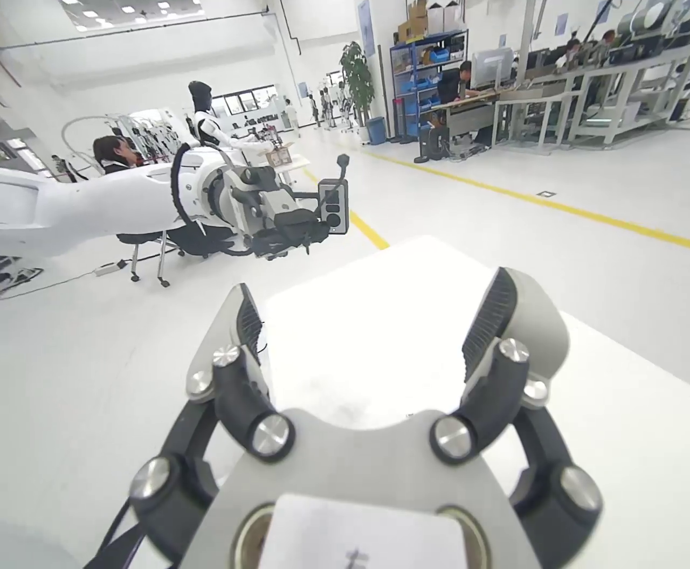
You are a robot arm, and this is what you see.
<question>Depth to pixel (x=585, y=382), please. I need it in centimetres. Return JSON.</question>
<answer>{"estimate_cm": 38}</answer>
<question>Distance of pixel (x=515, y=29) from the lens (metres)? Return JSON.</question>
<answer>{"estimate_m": 3.91}</answer>
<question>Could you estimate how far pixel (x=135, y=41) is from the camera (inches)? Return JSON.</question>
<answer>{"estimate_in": 196}</answer>
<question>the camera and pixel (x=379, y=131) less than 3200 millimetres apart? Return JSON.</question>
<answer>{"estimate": false}</answer>
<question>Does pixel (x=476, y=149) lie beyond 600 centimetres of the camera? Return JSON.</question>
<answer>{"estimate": false}</answer>
